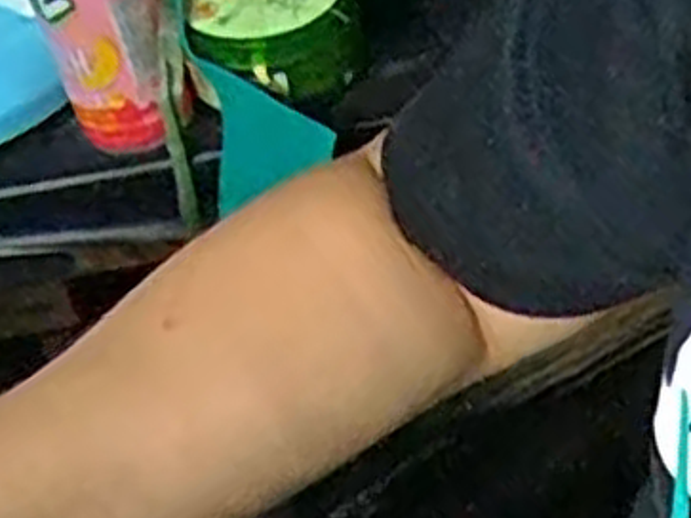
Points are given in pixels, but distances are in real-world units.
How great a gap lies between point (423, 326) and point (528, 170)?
0.068 meters

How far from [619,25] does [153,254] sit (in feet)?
1.499

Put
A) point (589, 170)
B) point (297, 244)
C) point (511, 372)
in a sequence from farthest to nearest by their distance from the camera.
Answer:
point (511, 372) > point (297, 244) > point (589, 170)

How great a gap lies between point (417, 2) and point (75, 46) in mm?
211

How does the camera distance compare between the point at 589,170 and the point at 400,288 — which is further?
the point at 400,288

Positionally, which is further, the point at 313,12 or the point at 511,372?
the point at 313,12

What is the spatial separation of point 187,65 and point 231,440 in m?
0.348

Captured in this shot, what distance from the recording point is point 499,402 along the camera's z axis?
389 mm

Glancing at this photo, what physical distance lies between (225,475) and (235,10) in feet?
1.189

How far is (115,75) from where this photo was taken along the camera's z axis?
617 millimetres

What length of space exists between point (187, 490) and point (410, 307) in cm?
9.2

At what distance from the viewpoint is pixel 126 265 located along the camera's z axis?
0.692 meters

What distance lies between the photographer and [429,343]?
0.365 metres

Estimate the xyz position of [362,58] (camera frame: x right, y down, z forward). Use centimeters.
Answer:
(1.0, -11.0, 65.7)

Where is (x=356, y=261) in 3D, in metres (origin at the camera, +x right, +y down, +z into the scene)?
(0.004, 0.001, 0.359)

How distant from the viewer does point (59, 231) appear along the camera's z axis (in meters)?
0.668

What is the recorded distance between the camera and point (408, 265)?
0.367 m

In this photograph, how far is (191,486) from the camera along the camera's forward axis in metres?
0.315

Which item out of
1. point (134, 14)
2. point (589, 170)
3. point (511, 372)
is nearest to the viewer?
point (589, 170)

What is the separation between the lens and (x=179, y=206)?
0.645m

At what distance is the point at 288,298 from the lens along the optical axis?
0.342m

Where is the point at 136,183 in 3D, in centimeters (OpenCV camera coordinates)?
(-11.5, -4.1, 66.3)

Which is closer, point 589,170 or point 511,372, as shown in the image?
point 589,170
